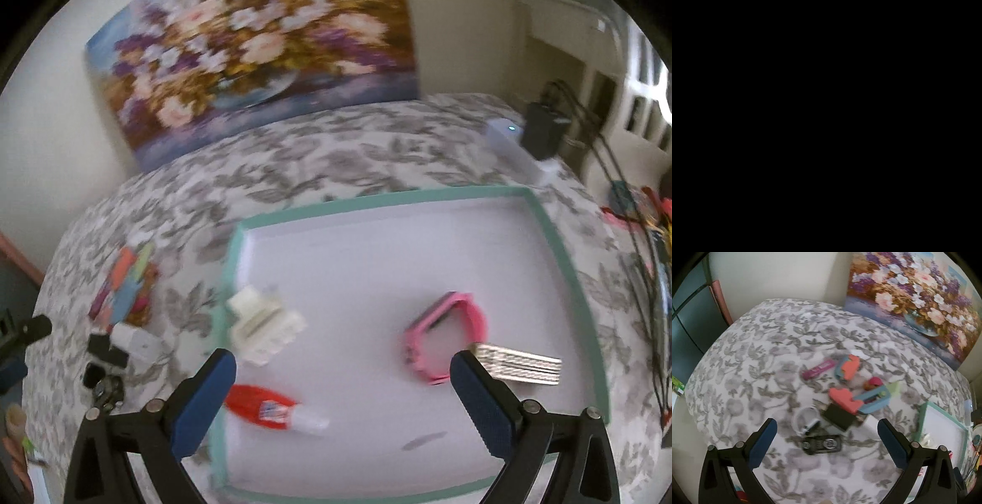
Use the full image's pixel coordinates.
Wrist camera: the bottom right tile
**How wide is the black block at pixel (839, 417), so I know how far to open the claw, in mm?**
about 31 mm

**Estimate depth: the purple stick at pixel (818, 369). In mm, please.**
about 269 mm

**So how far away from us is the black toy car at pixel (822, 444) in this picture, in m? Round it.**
about 0.18 m

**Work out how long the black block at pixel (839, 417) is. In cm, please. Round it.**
about 5 cm

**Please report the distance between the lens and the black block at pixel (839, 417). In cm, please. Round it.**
about 19 cm

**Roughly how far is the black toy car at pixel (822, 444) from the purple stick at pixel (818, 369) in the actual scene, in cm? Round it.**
about 16 cm

